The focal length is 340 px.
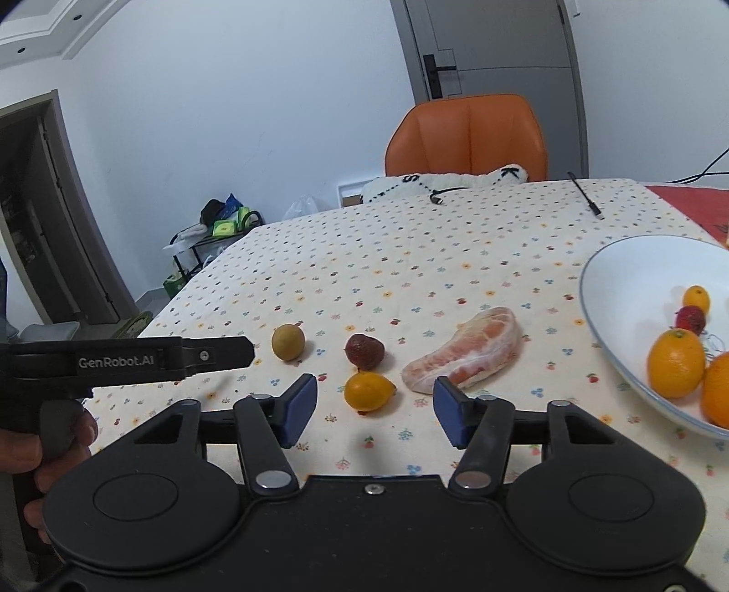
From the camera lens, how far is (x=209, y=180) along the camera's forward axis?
184.6cm

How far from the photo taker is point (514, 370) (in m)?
0.20

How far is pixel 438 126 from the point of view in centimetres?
89.6

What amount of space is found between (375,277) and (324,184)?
1.60 meters

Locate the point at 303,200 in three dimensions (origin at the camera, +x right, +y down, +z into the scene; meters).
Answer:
(-0.362, -0.506, 1.652)

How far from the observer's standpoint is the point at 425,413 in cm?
18.7

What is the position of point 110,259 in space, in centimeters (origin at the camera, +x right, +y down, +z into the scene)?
(-215.4, -33.4, 214.0)

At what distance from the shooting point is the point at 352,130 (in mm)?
1610

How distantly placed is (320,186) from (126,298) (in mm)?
1926

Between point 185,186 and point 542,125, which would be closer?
point 542,125

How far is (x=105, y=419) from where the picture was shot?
23.1 cm

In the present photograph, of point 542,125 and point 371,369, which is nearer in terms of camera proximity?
point 371,369

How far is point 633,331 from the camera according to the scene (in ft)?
0.60

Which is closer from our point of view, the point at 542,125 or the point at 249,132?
the point at 542,125

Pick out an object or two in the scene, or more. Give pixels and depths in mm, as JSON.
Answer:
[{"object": "peeled pomelo wedge", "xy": [469, 349], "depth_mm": 195}, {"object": "dark red fruit", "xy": [363, 351], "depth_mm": 219}, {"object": "small orange kumquat", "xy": [369, 390], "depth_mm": 190}, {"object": "tan round fruit", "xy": [288, 342], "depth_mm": 247}, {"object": "white bowl", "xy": [611, 269], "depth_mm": 207}]

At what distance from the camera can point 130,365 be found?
10.7 cm

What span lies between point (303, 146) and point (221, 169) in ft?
1.81

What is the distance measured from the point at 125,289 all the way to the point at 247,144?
1.68 metres
